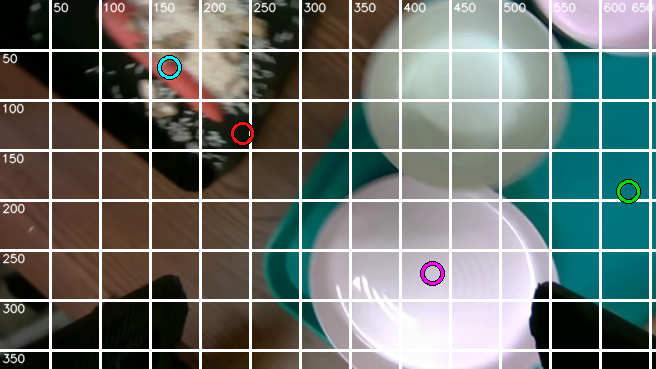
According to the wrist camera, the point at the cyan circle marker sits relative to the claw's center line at 0.6 in up.
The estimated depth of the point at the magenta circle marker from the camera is 11.5 in.
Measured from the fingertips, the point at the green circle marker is 9.7 in away.
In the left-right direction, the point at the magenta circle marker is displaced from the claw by 2.3 in right.
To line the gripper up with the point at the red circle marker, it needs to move 3.9 in left.
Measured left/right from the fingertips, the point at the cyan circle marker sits 6.1 in left.
